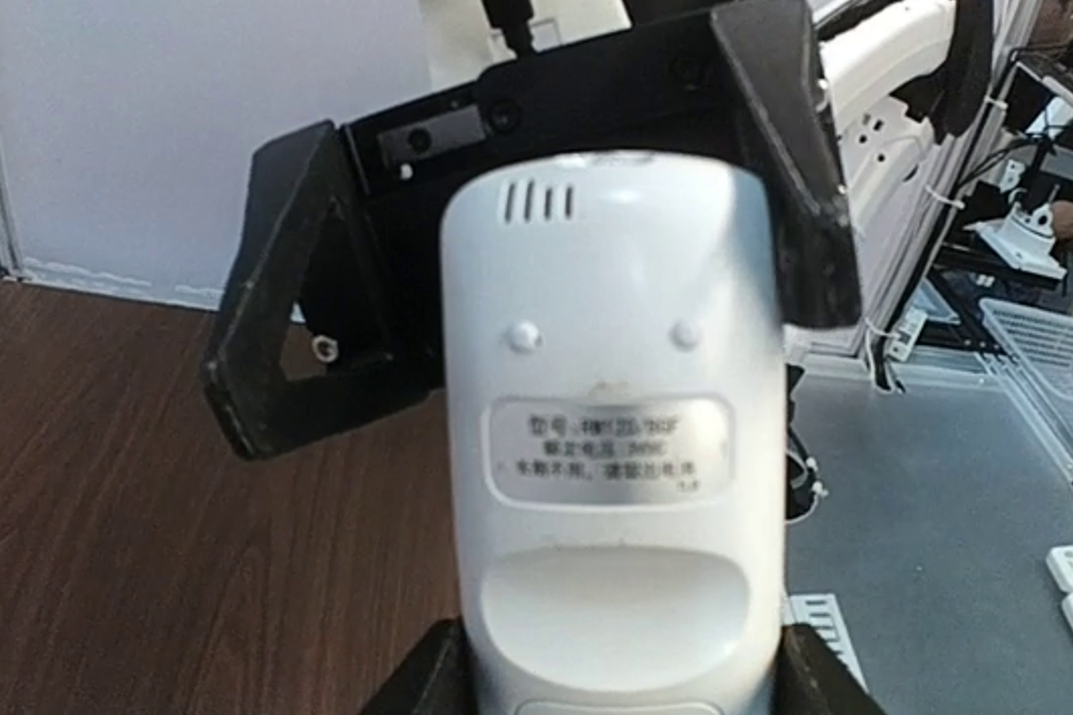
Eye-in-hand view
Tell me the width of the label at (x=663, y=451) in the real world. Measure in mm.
11 mm
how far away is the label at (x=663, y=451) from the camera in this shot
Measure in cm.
7.5 cm
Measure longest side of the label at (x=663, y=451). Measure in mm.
28 mm
